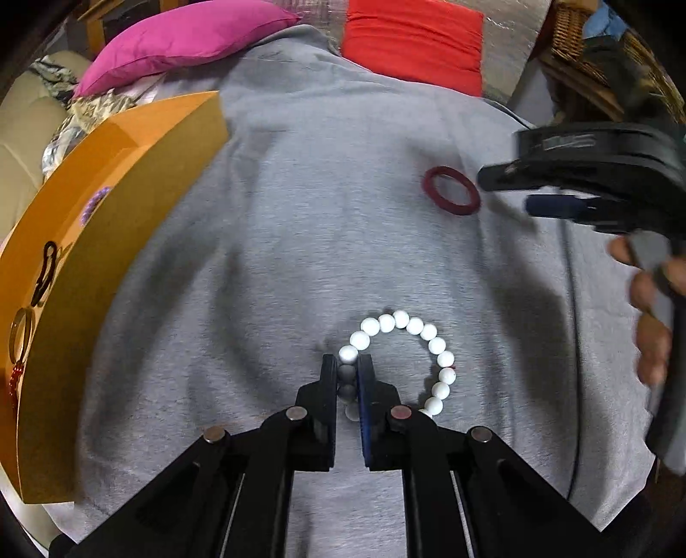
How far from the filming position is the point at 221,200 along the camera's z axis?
0.18m

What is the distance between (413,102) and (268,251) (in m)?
0.34

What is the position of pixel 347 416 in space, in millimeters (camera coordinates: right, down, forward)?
(3, 59, 118)

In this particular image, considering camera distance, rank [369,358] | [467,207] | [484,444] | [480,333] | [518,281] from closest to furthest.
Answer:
[484,444] → [369,358] → [480,333] → [518,281] → [467,207]

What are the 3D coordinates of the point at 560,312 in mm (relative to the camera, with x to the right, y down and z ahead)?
(176, 14, 159)

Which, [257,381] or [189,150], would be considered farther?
[189,150]

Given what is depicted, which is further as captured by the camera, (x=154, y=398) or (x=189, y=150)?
(x=189, y=150)

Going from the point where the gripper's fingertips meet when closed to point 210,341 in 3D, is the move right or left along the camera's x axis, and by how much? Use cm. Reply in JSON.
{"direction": "left", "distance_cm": 7.3}

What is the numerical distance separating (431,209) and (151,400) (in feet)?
0.76

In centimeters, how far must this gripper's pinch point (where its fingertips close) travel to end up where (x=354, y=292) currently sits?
4.5

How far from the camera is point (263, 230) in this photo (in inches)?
6.92

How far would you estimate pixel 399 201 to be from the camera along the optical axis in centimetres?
19.2

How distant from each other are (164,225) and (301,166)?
0.12 metres

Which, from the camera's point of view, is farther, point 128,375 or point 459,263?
point 459,263

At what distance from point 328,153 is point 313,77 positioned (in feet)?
0.84

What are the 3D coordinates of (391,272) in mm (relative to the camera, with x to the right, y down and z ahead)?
(31, -14, 162)

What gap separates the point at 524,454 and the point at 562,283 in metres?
0.15

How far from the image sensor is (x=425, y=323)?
0.482 ft

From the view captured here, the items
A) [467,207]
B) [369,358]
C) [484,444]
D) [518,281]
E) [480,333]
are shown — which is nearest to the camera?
[484,444]

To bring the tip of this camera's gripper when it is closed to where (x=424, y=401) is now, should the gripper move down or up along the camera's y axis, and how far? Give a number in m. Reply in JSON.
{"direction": "down", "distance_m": 0.021}

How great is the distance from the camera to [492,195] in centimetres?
21.2

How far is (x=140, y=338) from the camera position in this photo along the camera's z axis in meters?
0.12

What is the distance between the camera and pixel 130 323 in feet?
0.40

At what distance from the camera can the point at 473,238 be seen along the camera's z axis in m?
0.18

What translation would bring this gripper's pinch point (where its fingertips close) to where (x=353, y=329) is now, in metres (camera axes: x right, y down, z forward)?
(0.006, -0.016, 0.014)

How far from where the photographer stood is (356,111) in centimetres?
27.4

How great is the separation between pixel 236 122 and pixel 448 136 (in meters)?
0.25
